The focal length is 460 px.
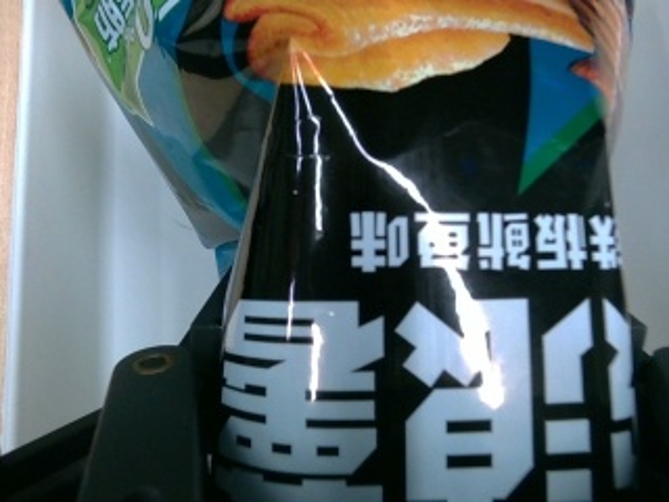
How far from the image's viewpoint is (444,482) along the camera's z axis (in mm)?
60

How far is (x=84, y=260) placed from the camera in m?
0.164

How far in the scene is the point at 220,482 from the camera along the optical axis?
0.069 metres

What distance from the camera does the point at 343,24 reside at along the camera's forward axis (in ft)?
0.209

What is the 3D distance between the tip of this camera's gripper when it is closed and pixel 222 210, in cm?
4.4

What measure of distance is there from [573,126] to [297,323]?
48 millimetres

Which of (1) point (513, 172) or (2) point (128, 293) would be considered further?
(2) point (128, 293)

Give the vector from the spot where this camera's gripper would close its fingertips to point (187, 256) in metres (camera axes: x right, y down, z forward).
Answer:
(-0.069, -0.004, 0.062)

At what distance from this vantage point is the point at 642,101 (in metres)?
0.149

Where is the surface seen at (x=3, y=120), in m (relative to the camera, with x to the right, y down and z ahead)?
(-0.123, -0.049, 0.173)

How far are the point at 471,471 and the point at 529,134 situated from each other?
47 mm

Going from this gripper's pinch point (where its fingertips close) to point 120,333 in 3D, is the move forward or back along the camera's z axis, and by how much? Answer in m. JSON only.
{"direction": "forward", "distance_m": 0.053}

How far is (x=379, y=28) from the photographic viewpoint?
0.063m

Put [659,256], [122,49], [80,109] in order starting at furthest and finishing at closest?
[80,109] → [659,256] → [122,49]

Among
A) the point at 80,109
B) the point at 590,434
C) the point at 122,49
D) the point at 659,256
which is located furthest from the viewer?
the point at 80,109

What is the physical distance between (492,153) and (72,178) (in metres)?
0.152

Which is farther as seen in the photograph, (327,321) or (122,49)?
(122,49)

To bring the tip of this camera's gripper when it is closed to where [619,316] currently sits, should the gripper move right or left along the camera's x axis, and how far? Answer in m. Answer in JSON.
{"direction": "right", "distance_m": 0.027}

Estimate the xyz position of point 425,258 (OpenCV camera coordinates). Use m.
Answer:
(0.013, 0.001, 0.062)

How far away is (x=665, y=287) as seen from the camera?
14.2 cm

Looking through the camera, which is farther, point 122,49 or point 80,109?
point 80,109

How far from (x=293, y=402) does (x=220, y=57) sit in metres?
0.054

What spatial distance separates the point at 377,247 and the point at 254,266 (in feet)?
0.060

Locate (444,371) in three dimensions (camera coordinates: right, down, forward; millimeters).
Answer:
(15, 16, 61)

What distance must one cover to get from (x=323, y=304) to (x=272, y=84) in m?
0.034

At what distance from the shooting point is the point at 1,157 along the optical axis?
0.561 feet

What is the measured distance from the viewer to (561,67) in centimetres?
6.4
